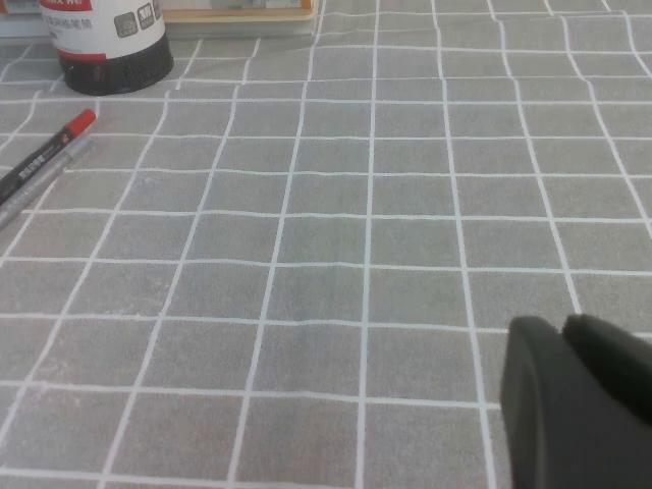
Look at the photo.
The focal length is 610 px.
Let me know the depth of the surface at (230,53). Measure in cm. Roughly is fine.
about 50 centimeters

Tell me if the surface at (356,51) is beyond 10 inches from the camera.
yes

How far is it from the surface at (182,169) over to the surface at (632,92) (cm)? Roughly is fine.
about 31 centimeters

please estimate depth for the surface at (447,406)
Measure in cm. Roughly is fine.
about 25 centimeters

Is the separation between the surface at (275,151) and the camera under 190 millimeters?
no

